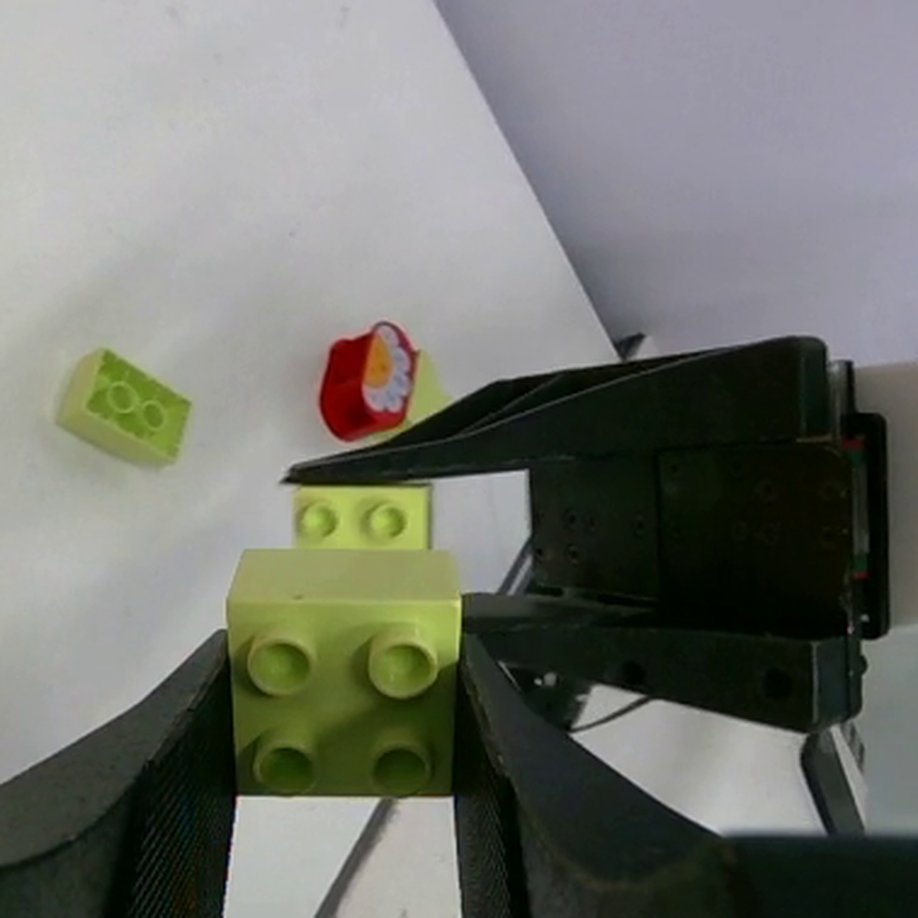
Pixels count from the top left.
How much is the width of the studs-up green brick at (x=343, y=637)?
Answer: 3 cm
